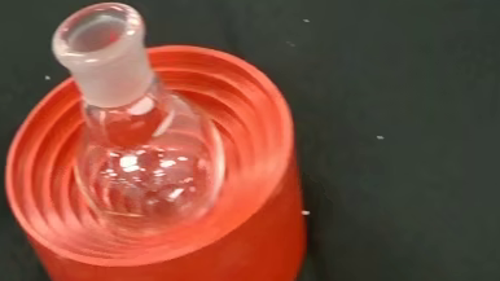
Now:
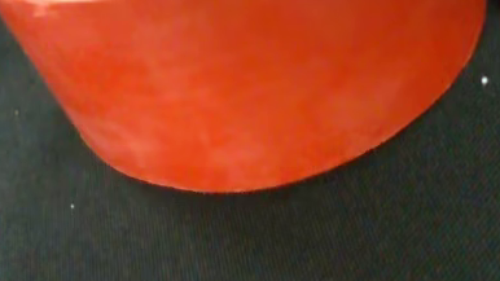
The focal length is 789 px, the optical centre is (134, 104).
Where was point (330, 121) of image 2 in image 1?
out of view
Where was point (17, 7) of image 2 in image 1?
[44, 248]
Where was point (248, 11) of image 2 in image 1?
[172, 279]
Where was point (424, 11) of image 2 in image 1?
[265, 272]
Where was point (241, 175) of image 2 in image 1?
out of view
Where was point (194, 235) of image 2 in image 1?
out of view
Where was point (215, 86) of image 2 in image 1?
out of view
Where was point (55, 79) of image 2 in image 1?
[56, 277]
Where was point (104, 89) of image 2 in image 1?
out of view
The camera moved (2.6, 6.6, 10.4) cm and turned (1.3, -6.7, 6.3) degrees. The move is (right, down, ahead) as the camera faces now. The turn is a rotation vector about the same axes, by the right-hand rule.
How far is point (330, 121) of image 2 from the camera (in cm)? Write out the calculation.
In image 1: out of view, so can't triangulate
Depth by eye ≈ 13.6 cm
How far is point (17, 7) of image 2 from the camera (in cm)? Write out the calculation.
In image 1: (44, 248)
Lens distortion: small
Corrected for the turn = (44, 248) rotated by (-1.3, 6.7, -6.3) degrees = (154, 270)
Shift in y = 270 - 7 = 263 px
Pixels from centre = 270 - 104 = 166 px
Depth = (focal length · move down - pixels from centre · move ahead) / shift = (789 · 6.6 - 166 · 10.4) / 263 = (5207.4 - 1726.4) / 263 = 3481 / 263 = 13.2 cm
